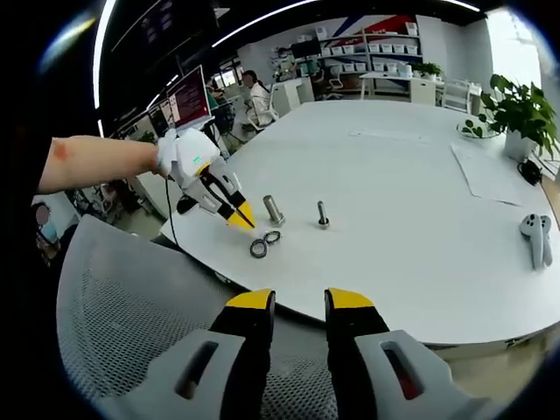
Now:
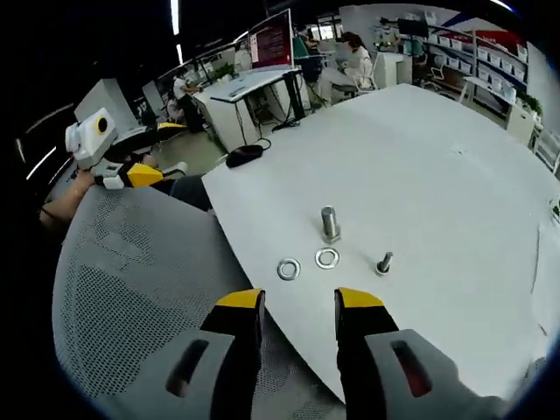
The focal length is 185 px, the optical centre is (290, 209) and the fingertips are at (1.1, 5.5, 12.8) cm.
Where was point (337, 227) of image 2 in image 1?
[279, 213]
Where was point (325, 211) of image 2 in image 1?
[265, 198]
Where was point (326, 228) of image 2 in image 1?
[271, 213]
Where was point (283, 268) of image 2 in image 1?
[255, 248]
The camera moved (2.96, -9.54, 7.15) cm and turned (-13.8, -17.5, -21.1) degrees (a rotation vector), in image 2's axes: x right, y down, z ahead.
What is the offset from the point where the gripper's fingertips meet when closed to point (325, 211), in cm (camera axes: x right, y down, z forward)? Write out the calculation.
In image 1: (265, 198)
Lens distortion: small
Corrected for the turn = (265, 198) rotated by (13.8, 17.5, 21.1) degrees = (336, 154)
Parallax in y = 154 − 211 = -57 px
Pixels from centre = 154 − 209 = -55 px
Depth = (focal length × move down − pixels from centre × move ahead) ÷ parallax = (185 × (-9.54) − (-55) × 7.15) ÷ (-57) = (-1764.9 − (-393.25)) ÷ (-57) = -1371.65 ÷ (-57) = 24.1 cm
Right of the camera = (x − centre x) × depth ÷ focal length = (325 − 290) × 24.1 ÷ 185 = 4.6 cm
Down from the camera = (y − centre y) × depth ÷ focal length = (211 − 209) × 24.1 ÷ 185 = 0.3 cm
From the fingertips = (right, down, depth) − fingertips = (4.6, 0.3, 24.1) − (1.1, 5.5, 12.8) = (3.5, -5.2, 11.3) cm
Between the fingers? no
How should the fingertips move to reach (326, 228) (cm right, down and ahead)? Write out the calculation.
In image 1: (271, 213)
Lens distortion: small
Corrected for the turn = (271, 213) rotated by (13.8, 17.5, 21.1) degrees = (336, 171)
Parallax in y = 171 − 228 = -57 px
Pixels from centre = 171 − 209 = -38 px
Depth = (focal length × move down − pixels from centre × move ahead) ÷ parallax = (185 × (-9.54) − (-38) × 7.15) ÷ (-57) = (-1764.9 − (-271.7)) ÷ (-57) = -1493.2 ÷ (-57) = 26.2 cm
Right of the camera ≈ 5.2 cm
Down from the camera ≈ 2.8 cm
From the fingertips = (right, down, depth) − fingertips = (5.2, 2.8, 26.2) − (1.1, 5.5, 12.8) = (4.1, -2.7, 13.4) cm
Between the fingers? no
